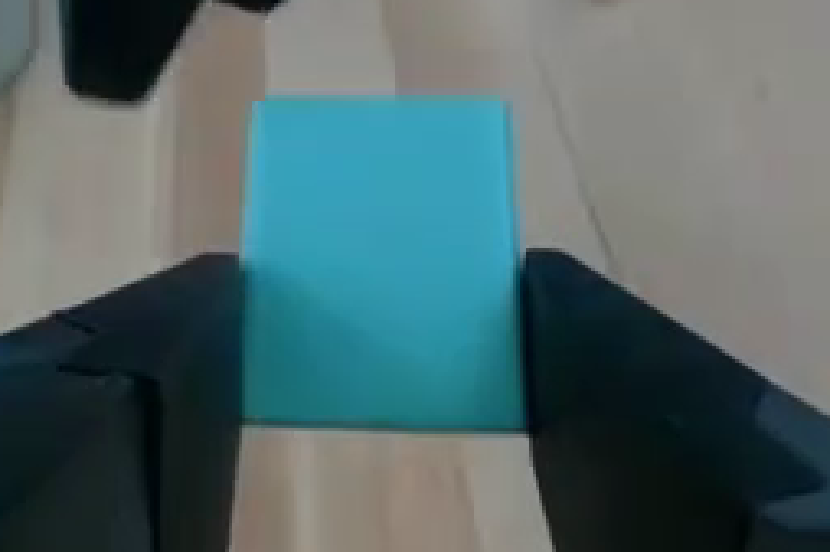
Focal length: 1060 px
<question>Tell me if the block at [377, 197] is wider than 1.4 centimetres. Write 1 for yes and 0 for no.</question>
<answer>1</answer>
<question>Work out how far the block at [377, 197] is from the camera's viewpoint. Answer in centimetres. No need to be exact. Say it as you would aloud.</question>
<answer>eleven centimetres</answer>
